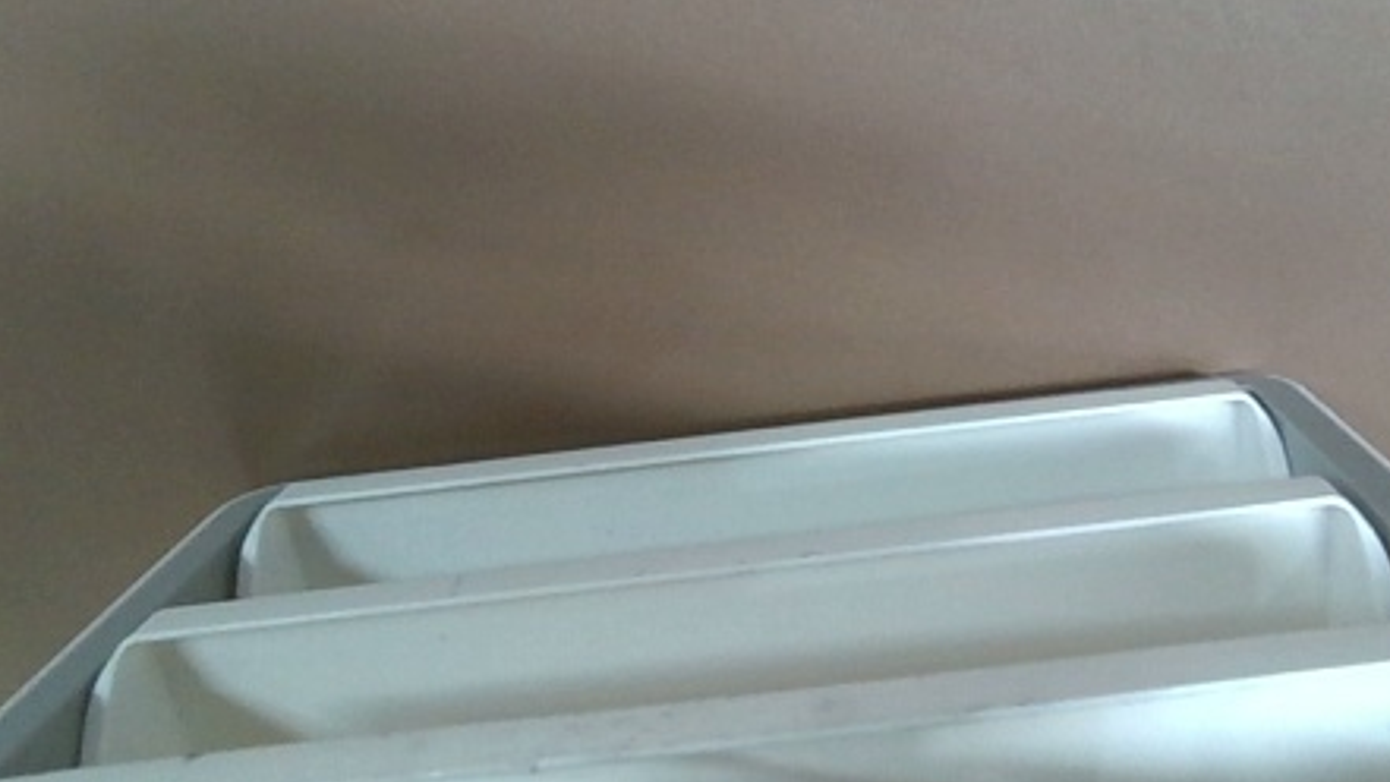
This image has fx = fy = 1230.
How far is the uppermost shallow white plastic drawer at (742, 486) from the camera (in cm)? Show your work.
Actual size ~ 25.3 cm
Edges: (245, 544), (1272, 426)
Size in pixels = sqrt((1272 - 245)**2 + (544 - 426)**2) = 1034 px
Depth = focal length * actual size / size in pixels = 1230 * 25.3 / 1034 = 30.1 cm
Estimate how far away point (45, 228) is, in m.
0.30
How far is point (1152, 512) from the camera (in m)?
0.25
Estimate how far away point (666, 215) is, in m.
0.31
